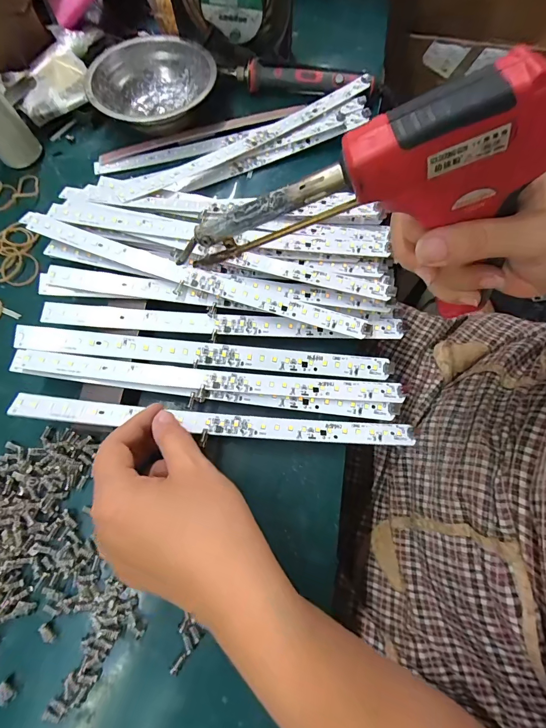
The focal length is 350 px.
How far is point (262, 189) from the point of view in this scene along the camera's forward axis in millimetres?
356

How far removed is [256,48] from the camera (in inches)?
14.85

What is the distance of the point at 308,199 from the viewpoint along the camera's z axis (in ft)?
0.576

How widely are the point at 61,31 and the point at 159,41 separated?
103mm

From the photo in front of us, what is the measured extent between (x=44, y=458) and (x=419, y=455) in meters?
0.312

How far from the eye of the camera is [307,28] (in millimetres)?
428

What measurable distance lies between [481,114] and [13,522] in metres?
0.350

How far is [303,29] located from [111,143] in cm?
27.9

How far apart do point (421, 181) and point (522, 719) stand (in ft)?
1.219

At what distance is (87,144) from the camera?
37.7 cm

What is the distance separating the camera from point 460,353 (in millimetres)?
367

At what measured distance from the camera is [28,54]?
36.9cm

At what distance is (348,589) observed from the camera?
327 mm

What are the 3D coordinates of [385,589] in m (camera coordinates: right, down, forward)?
(0.107, 0.214, 0.332)

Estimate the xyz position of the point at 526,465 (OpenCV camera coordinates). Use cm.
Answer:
(17.8, 7.1, 24.4)

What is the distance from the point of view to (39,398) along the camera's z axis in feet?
0.806

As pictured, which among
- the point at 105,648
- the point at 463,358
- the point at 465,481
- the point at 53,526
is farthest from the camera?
the point at 463,358

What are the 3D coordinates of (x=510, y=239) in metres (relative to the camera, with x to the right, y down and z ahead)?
(0.118, -0.062, 0.173)

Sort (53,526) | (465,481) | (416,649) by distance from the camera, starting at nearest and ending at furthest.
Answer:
(53,526) → (465,481) → (416,649)

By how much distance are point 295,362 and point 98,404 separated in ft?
0.489

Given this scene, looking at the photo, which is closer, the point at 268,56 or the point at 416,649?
the point at 416,649

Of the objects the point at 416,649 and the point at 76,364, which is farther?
the point at 416,649

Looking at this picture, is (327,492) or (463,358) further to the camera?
(463,358)
